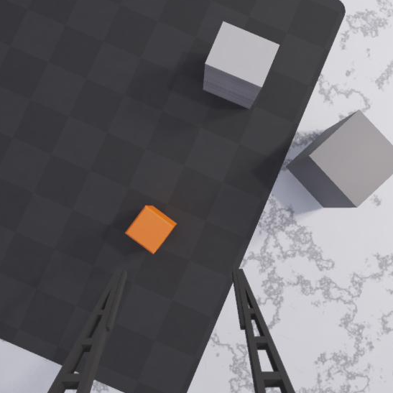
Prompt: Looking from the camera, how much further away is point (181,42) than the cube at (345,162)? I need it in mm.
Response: ~59 millimetres

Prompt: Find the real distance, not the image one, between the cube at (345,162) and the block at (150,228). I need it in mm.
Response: ~165 millimetres

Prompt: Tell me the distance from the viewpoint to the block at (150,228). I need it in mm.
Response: ~223 millimetres

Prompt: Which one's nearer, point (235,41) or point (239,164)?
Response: point (235,41)

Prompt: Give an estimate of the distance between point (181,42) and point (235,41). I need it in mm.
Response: ~74 millimetres

